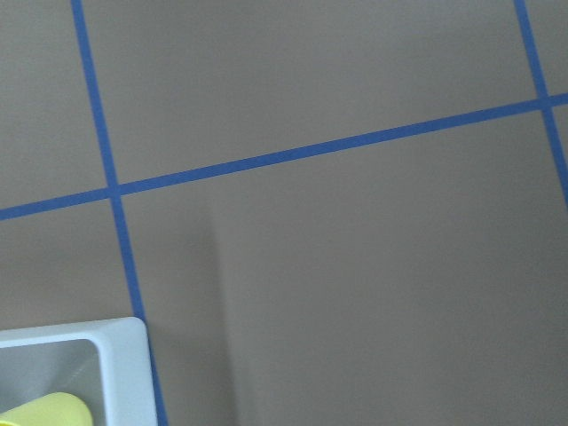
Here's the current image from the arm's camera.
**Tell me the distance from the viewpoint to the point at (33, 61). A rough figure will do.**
Around 375mm

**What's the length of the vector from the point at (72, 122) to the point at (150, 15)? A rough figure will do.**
Around 121mm

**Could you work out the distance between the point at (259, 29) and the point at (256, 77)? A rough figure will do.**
Around 44mm

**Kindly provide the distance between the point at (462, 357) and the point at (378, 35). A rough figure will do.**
Around 295mm

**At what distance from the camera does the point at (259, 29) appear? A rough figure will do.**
Around 374mm

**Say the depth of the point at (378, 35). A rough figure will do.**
Around 373mm

